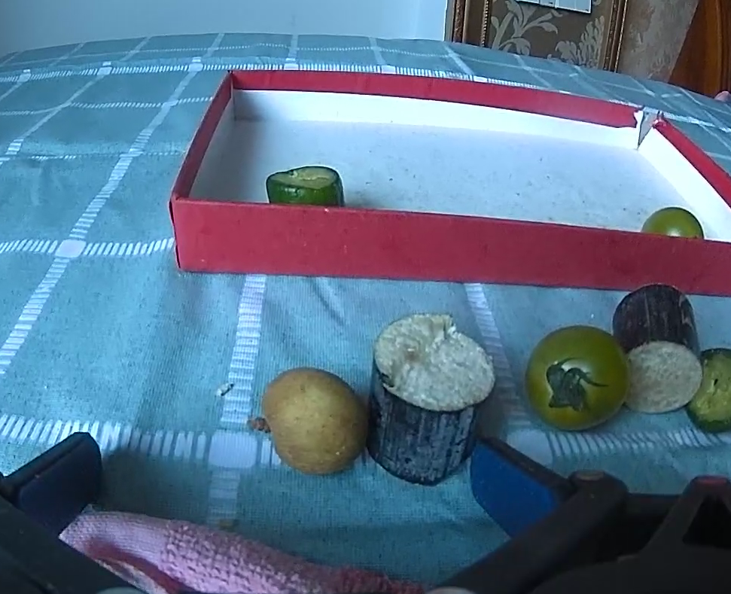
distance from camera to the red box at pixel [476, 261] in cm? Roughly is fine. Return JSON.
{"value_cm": 22}
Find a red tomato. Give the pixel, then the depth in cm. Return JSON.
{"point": null, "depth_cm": null}
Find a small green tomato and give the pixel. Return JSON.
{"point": [673, 224]}
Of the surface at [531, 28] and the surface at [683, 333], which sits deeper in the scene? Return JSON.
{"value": "surface at [531, 28]"}
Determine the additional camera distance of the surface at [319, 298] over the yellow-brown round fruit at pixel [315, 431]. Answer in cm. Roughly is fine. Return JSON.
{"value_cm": 8}
